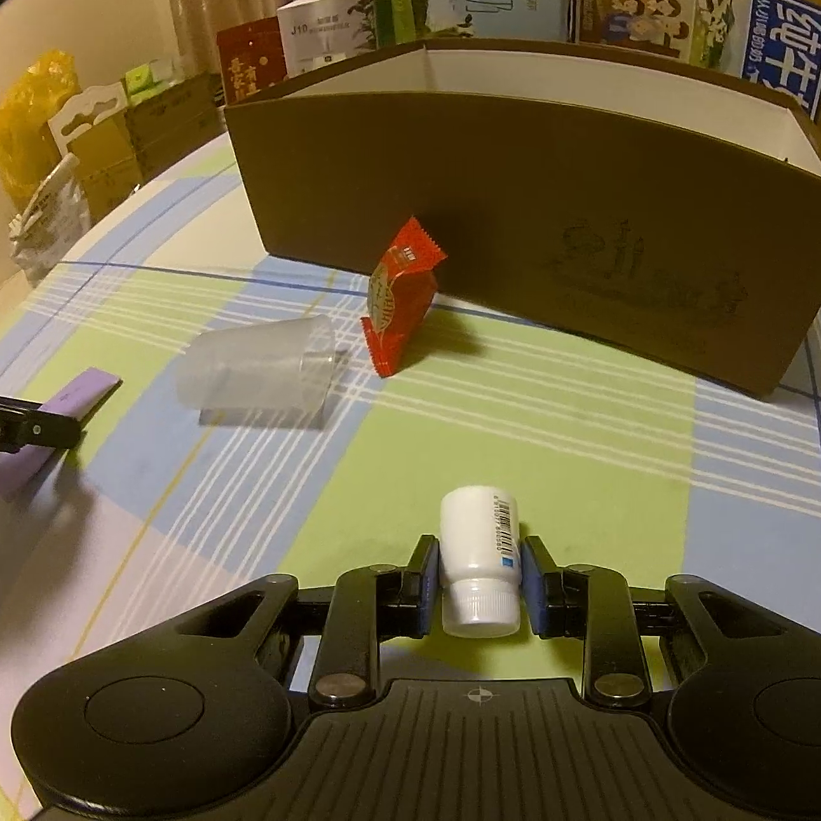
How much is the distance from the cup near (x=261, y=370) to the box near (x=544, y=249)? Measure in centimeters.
14.3
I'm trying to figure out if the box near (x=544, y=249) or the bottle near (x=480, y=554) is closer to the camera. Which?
bottle
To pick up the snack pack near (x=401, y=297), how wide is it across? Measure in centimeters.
3.2
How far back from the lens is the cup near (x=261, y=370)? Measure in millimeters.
201
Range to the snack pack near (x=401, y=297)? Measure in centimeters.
21.2
